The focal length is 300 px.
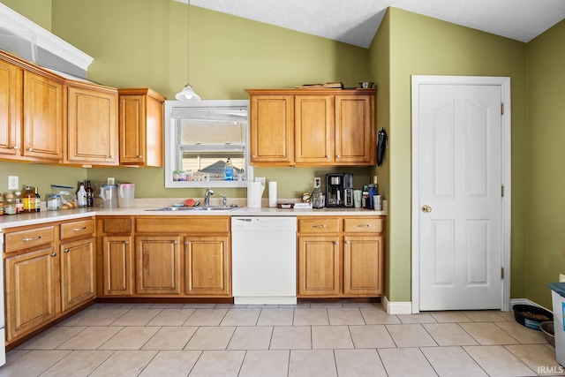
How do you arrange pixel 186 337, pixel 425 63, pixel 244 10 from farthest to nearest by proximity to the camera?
pixel 244 10
pixel 425 63
pixel 186 337

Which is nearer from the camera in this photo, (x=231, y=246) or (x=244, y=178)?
(x=231, y=246)

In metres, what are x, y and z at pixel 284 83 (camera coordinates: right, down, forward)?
(0.03, -1.22, 3.44)

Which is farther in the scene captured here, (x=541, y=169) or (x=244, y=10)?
(x=244, y=10)

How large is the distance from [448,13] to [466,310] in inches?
105

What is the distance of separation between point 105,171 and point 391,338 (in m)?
3.46

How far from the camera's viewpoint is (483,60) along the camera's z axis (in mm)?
2725

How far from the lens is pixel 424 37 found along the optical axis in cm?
271

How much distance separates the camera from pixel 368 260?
2.84 m

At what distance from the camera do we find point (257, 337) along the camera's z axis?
2.27 m

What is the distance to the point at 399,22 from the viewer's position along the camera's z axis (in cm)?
269

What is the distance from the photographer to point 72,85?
286 cm

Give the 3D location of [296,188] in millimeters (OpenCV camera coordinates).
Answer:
(161, 0, 3484)

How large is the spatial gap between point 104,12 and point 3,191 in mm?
2255

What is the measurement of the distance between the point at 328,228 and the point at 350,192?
644 millimetres

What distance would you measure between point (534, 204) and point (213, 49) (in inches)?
143

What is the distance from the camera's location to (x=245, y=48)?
3.45 m

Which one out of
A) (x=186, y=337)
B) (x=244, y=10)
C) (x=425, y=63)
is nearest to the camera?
(x=186, y=337)

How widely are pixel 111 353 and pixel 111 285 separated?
3.11 ft

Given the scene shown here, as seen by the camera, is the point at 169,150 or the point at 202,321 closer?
the point at 202,321

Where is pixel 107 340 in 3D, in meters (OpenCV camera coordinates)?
(-1.33, 1.15, 2.25)

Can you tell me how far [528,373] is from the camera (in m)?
1.84

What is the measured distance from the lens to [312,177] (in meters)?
3.47
